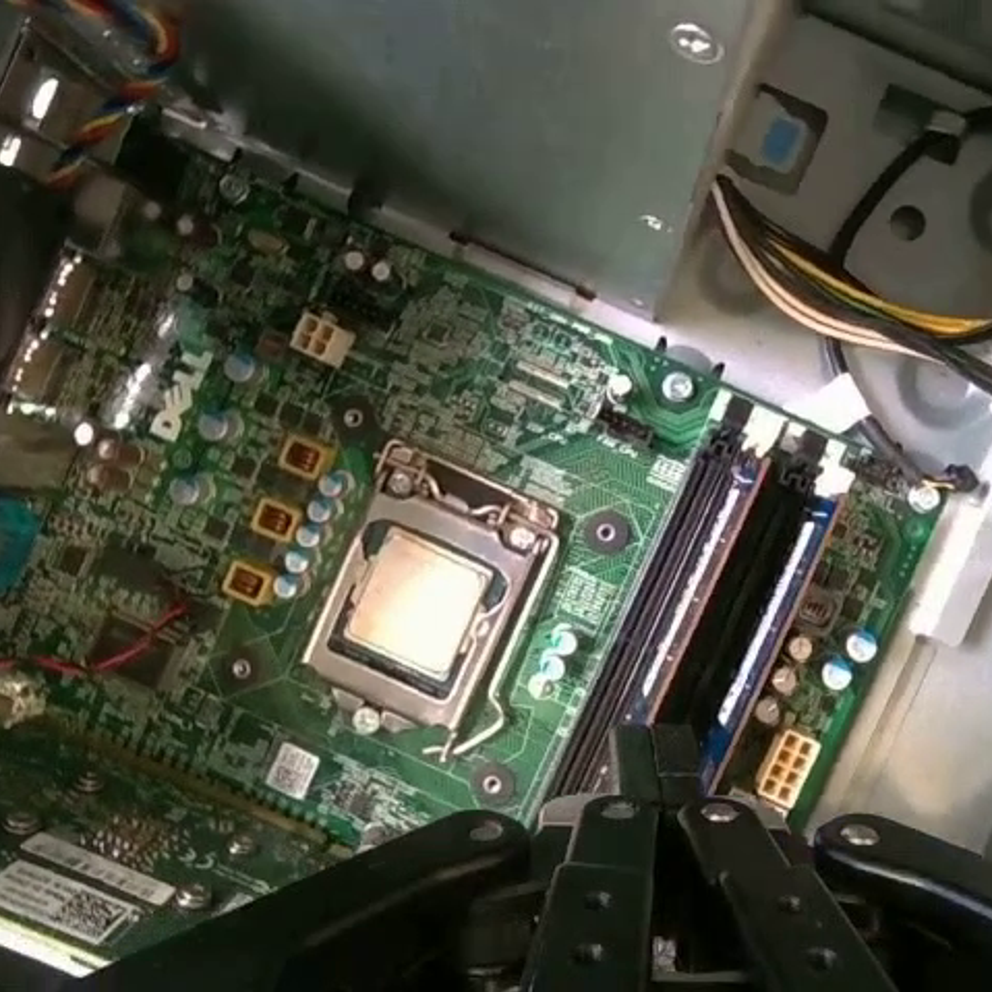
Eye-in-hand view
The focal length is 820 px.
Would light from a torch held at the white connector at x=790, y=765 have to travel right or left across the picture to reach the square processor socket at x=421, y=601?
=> Left.
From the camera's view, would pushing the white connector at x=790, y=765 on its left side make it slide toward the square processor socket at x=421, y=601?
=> No.
